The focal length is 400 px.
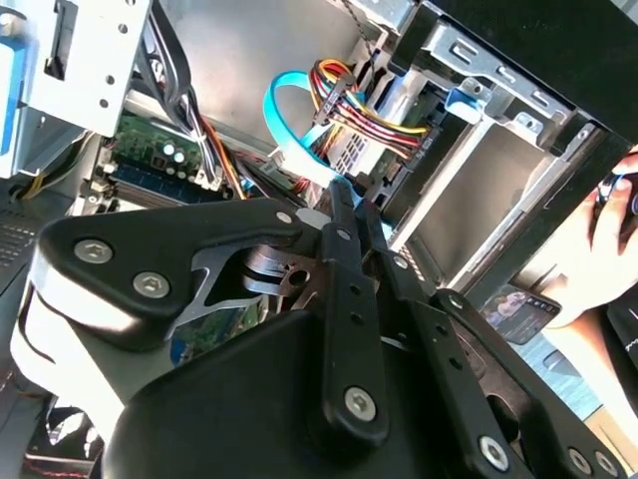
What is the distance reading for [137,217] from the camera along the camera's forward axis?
85 millimetres

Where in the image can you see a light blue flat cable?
(287, 133)

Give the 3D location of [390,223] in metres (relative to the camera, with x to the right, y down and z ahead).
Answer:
(0.040, -0.008, 0.219)

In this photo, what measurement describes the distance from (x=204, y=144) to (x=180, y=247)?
19.6 centimetres

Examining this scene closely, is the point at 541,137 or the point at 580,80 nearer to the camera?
the point at 580,80

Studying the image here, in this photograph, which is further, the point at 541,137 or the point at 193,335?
the point at 193,335

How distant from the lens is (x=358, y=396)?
6.5 centimetres

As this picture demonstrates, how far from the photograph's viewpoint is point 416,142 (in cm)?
18.7

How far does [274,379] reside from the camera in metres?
0.07

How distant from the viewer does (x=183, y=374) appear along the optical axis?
0.206 ft

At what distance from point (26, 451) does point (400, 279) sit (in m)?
0.33

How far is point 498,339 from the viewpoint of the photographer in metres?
0.11

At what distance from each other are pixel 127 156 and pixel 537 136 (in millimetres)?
290

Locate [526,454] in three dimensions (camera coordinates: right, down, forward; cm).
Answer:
(4.5, 4.7, 8.4)

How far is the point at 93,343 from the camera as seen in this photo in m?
0.07

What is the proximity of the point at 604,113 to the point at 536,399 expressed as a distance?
0.493 feet

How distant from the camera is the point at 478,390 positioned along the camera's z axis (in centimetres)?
7.9

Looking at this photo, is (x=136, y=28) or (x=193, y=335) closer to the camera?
(x=136, y=28)
